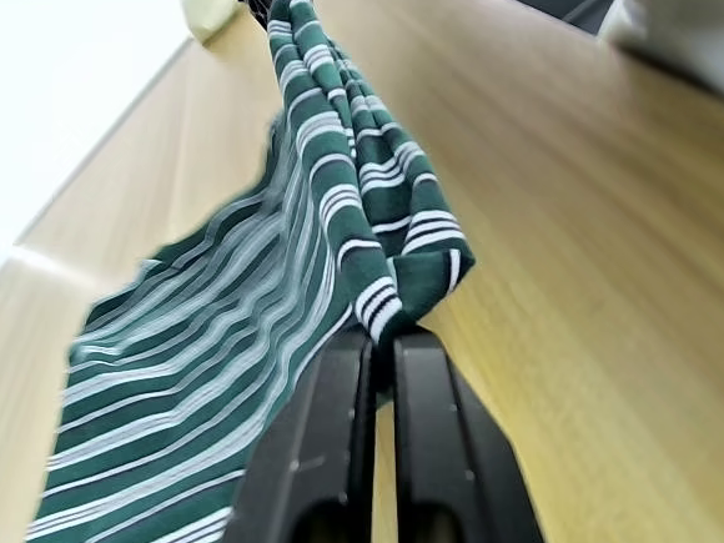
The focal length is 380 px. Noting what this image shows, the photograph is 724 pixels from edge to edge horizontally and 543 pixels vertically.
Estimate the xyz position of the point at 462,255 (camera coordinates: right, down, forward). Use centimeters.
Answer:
(2.7, -0.4, 10.1)

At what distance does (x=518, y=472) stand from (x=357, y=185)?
8.2 centimetres

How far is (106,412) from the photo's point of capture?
0.215 metres

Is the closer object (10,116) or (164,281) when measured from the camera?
(164,281)

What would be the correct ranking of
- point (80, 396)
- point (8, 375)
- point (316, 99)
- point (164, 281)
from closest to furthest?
point (316, 99) < point (80, 396) < point (164, 281) < point (8, 375)

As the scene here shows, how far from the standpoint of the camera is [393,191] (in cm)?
11.9

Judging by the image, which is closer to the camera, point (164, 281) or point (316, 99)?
point (316, 99)

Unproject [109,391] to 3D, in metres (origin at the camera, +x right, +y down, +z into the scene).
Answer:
(-0.148, 0.070, 0.224)

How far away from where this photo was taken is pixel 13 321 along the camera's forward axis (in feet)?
1.704

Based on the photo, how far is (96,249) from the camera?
45.4 centimetres

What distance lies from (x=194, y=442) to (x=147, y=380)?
0.216 ft

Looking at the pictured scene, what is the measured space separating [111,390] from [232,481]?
0.408 ft

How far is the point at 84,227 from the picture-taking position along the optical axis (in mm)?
530

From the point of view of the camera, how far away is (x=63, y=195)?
28.61 inches

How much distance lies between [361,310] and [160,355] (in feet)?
0.635

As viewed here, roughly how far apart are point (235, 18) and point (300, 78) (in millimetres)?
585

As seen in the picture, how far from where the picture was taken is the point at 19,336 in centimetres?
47.0

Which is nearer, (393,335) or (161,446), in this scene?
(393,335)

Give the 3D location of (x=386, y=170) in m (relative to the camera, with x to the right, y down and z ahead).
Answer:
(0.008, -0.033, 0.125)

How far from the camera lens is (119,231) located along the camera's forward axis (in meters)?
0.439

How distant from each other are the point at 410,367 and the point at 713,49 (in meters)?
0.154

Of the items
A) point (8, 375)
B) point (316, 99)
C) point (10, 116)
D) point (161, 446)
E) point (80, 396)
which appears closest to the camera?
point (316, 99)

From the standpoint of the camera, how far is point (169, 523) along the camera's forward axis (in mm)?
153
